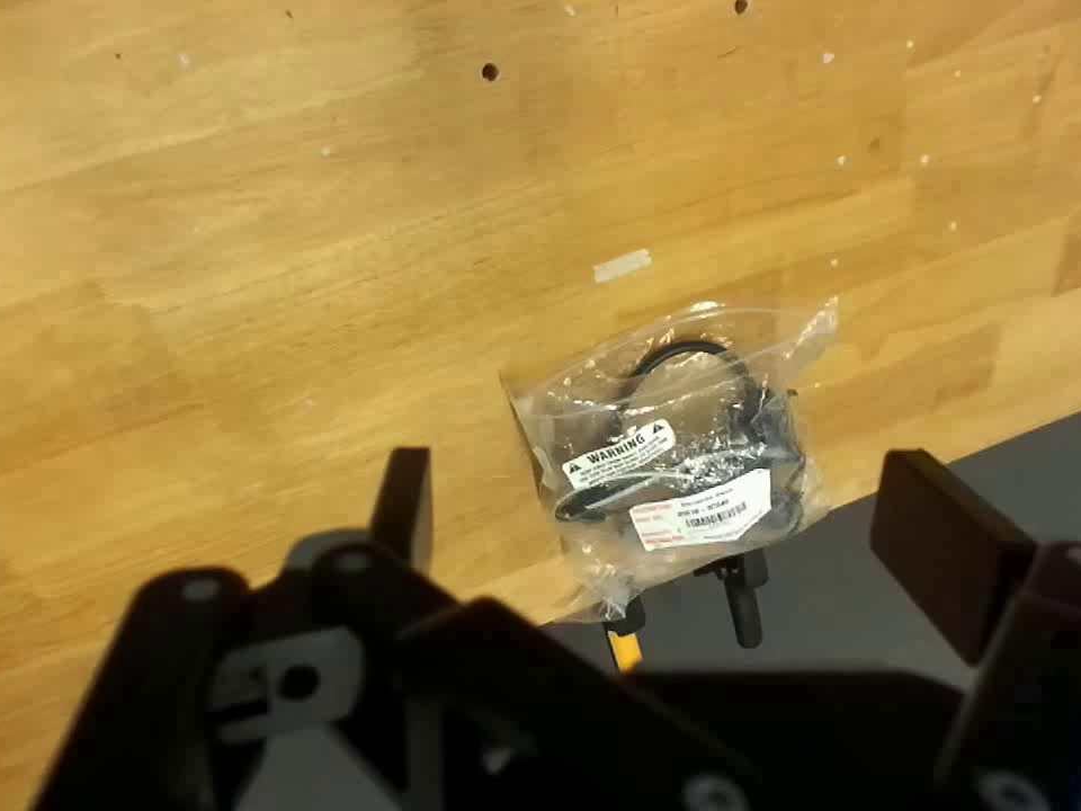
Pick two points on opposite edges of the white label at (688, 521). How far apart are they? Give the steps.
Actual size ≈ 10.3 cm
Endpoints: (640, 536), (769, 497)
Apparent size = √((769 - 640)² + (536 - 497)²) = 135 px
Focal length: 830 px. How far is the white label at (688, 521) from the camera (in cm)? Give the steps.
Distance = focal length · actual size / apparent size = 830 · 10.3 / 135 = 63.3 cm
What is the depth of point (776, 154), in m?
0.545
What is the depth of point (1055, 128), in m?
0.604
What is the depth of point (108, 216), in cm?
44.5
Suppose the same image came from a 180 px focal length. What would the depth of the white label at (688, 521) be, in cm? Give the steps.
Distance = focal length · actual size / apparent size = 180 · 10.3 / 135 = 13.7 cm
